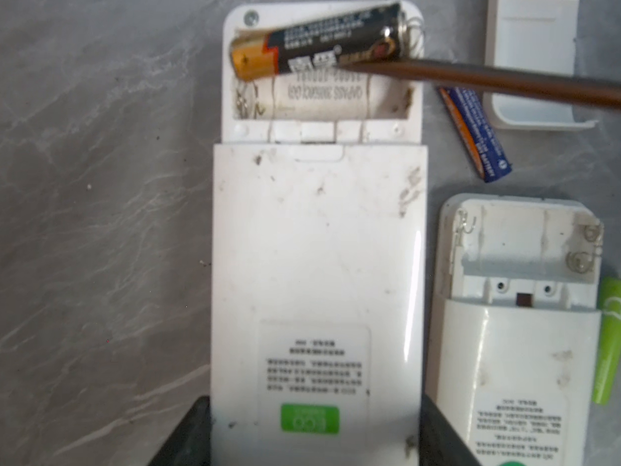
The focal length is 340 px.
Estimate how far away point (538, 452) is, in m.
0.118
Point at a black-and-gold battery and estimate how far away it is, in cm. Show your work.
Position in the image: (366, 35)
Edges: (233, 66), (407, 28)
Size in pixels = sqrt((407 - 233)^2 + (66 - 28)^2) = 178 px
Actual size ≈ 4.5 cm
Distance = focal length * actual size / size in pixels = 340 * 4.5 / 178 = 8.6 cm
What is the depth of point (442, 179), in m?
0.130
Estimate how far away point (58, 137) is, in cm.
13.1
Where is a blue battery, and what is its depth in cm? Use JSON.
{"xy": [462, 101], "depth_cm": 11.9}
